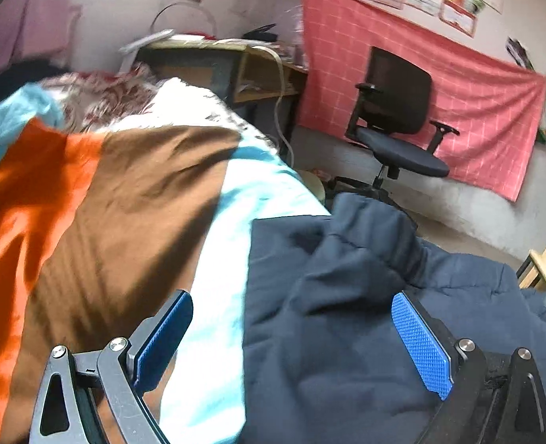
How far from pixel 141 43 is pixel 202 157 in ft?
1.64

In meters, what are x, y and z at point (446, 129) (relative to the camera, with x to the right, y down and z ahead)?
(0.939, -0.512, 1.009)

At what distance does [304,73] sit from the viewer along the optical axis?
45.28 inches

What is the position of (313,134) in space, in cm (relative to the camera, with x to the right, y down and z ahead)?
(27.3, -59.7, 157.4)

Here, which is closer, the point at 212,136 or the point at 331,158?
the point at 212,136

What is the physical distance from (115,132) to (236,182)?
0.565 ft

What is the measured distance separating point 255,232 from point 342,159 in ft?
5.12

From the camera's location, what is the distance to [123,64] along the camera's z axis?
43.3 centimetres

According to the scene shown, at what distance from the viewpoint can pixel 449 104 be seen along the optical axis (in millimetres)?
1121

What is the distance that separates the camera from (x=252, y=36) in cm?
101.3

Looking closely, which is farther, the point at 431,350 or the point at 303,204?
the point at 303,204

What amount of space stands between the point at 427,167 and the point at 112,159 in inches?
44.64

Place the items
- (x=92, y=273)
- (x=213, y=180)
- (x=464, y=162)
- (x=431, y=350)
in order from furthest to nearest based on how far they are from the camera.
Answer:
(x=464, y=162) > (x=213, y=180) > (x=92, y=273) > (x=431, y=350)

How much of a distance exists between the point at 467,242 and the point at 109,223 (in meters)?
2.08

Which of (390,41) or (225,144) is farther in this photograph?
(390,41)

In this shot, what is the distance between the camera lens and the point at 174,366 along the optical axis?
151 millimetres

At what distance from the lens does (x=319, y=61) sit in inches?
48.27

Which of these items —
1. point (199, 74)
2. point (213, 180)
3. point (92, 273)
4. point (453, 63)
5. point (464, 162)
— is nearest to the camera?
point (92, 273)

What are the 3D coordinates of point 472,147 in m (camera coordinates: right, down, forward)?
(1.363, -0.521, 1.194)

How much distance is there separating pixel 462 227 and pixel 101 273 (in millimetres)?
2139

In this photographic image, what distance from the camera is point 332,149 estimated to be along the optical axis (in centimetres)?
158.5

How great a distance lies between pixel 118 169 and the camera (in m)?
0.23

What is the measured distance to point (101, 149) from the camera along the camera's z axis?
0.23 m
